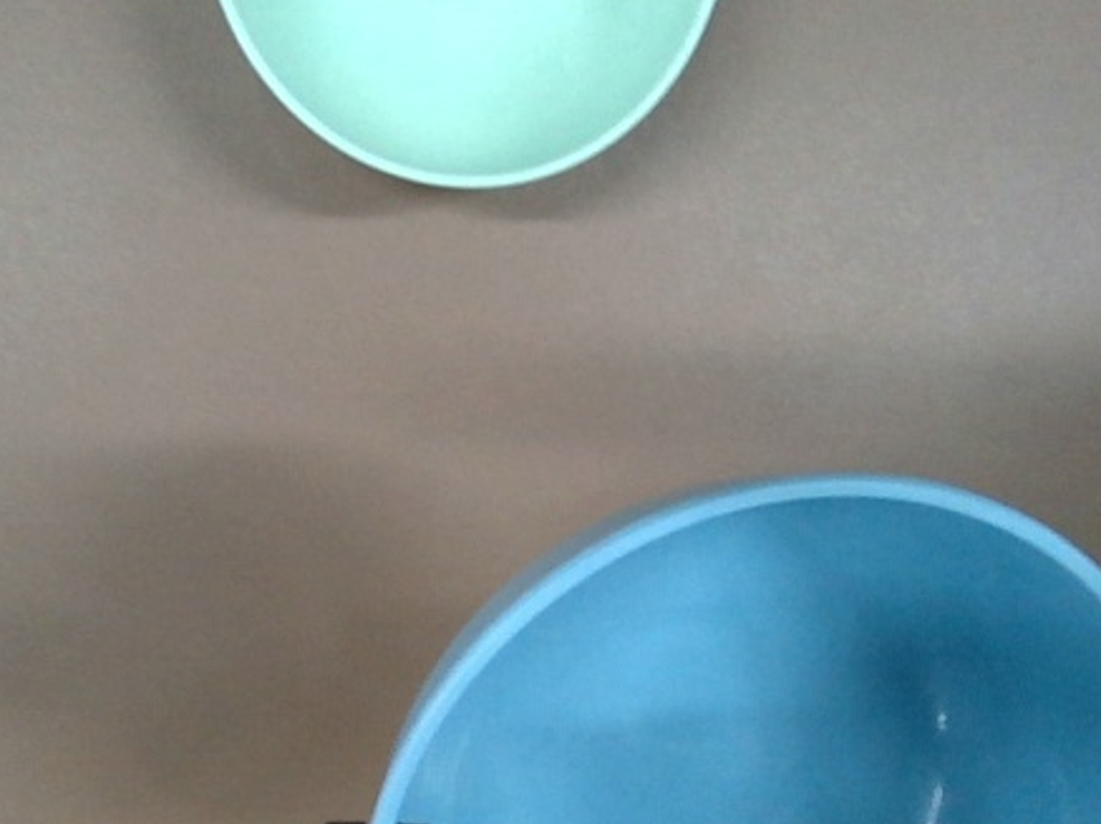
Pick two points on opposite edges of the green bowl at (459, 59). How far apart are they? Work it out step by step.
Physical span ≈ 11.5 cm
Opposite edges: (250, 60), (686, 60)
Span in the image = 686 − 250 = 436 px
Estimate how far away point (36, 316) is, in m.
0.311
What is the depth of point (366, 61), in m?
0.294
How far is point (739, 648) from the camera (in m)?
0.192
